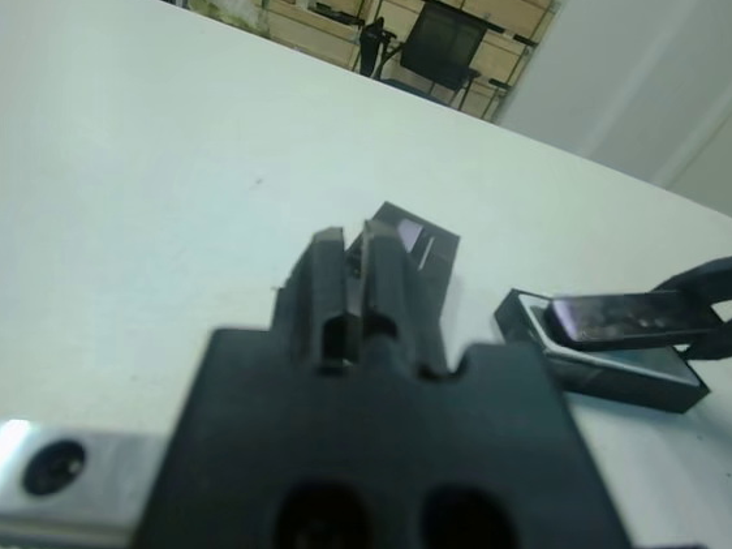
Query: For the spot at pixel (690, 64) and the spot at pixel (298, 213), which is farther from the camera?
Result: The spot at pixel (690, 64) sits farther back.
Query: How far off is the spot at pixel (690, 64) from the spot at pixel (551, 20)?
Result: It's about 1027 mm.
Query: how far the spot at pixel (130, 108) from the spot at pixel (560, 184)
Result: They're about 513 mm apart.
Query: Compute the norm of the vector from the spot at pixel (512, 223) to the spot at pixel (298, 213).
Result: Roughly 216 mm.
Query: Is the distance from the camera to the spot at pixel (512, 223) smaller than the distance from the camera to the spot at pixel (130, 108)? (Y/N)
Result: N.
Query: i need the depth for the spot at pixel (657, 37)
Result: The depth is 2672 mm.
